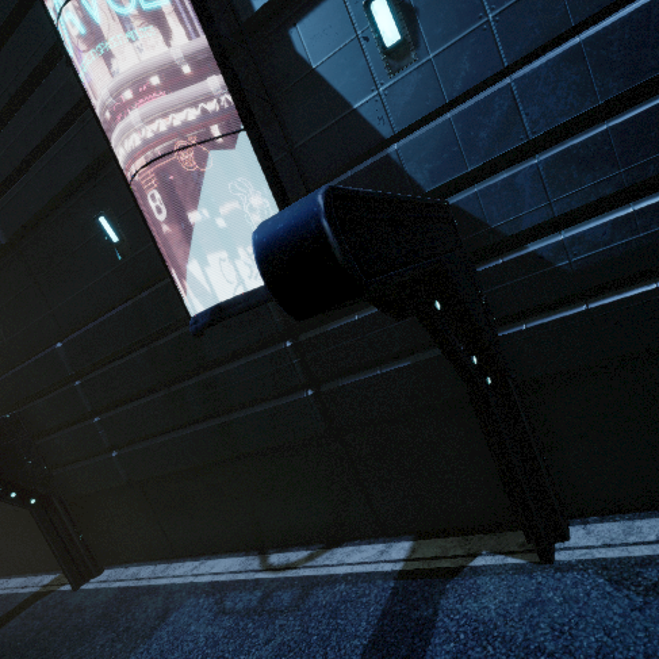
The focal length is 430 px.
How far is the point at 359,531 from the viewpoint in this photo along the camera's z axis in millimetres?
7900

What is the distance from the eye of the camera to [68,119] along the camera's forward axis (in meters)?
8.57

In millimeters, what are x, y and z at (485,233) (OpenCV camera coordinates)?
(2025, -1223, 5552)

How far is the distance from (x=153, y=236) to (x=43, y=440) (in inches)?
300

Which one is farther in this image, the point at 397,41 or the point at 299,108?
the point at 299,108

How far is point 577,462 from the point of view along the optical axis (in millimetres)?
5806

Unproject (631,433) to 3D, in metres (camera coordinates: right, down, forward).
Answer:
(4.04, 1.40, 5.41)

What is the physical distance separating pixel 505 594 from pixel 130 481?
8910 mm

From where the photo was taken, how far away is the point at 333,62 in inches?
245

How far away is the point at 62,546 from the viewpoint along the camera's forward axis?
38.3 ft

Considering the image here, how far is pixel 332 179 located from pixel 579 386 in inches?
184

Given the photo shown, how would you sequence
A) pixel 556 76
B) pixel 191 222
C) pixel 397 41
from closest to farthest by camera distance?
1. pixel 556 76
2. pixel 397 41
3. pixel 191 222

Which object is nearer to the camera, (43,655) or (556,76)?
(556,76)

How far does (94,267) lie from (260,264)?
26.2ft

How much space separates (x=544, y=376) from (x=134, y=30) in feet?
26.6

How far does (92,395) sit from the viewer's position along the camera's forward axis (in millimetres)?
10261

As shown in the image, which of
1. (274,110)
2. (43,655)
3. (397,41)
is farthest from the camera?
(43,655)

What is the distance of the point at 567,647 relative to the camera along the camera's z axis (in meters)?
4.17

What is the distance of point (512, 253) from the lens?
5.49 meters

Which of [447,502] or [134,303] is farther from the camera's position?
[134,303]

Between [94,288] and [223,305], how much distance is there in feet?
16.1

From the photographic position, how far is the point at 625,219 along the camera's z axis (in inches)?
189

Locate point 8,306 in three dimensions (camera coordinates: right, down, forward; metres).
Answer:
(-7.75, -0.50, 11.25)
